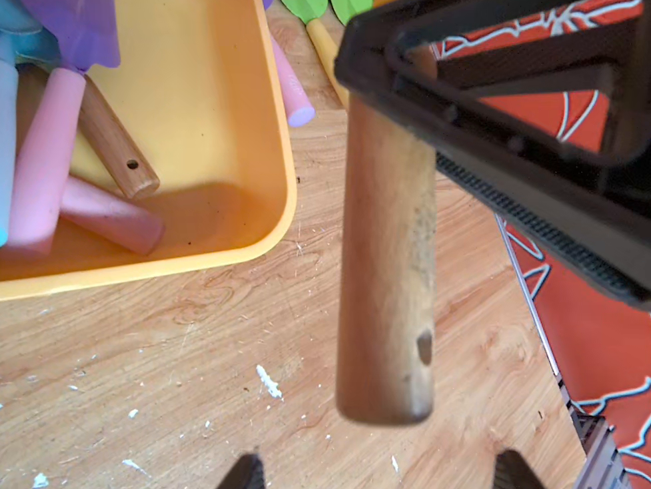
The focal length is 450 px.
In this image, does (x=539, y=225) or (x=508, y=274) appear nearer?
(x=539, y=225)

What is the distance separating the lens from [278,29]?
436 mm

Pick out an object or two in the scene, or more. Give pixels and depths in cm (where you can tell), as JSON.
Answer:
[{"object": "storage box", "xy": [276, 221], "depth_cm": 29.5}, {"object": "wooden handle", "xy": [385, 261]}]

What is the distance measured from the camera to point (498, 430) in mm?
489

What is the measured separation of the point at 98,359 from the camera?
0.291 m

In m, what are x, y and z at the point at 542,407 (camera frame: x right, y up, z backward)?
(0.275, -0.191, -0.547)

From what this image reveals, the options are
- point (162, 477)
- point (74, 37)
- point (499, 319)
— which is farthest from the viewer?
point (499, 319)

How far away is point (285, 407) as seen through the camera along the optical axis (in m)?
0.353

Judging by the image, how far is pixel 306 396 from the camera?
36.6 cm

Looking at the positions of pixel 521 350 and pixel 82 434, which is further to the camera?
pixel 521 350

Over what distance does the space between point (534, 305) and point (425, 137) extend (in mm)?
628

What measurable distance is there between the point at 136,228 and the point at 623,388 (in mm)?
636

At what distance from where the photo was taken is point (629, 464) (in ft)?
1.990

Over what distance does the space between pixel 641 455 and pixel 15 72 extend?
78.1 centimetres

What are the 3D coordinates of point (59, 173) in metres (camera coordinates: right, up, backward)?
(-0.141, 0.037, -0.258)

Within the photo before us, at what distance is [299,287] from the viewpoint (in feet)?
1.257

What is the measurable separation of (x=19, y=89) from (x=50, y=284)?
0.450 feet

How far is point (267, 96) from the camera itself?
322 mm
